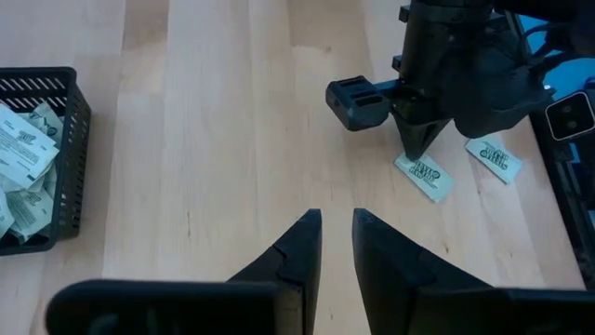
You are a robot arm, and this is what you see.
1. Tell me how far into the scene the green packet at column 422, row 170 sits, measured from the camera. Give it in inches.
12.7 inches from the camera.
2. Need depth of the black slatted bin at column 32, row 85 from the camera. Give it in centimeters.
It's roughly 26.5 centimeters from the lens.
